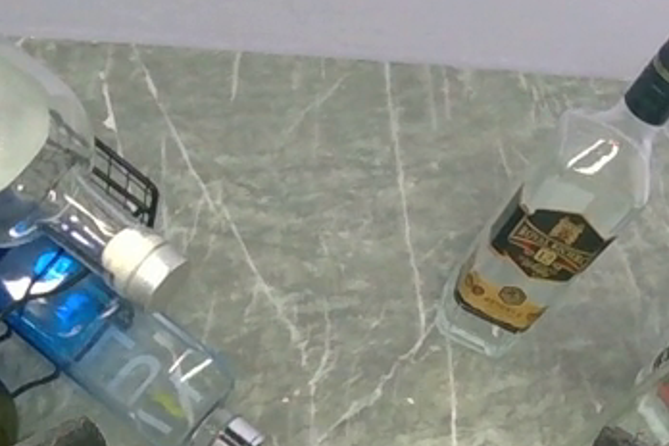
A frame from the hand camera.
one word, left or right: which side of the black-and-gold label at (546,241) is the blue bottle on in the picture?

left

Does the black-and-gold label come in wider than 4 cm?

yes

Is the black-and-gold label down or up from the blue bottle as it appears in the image?

up

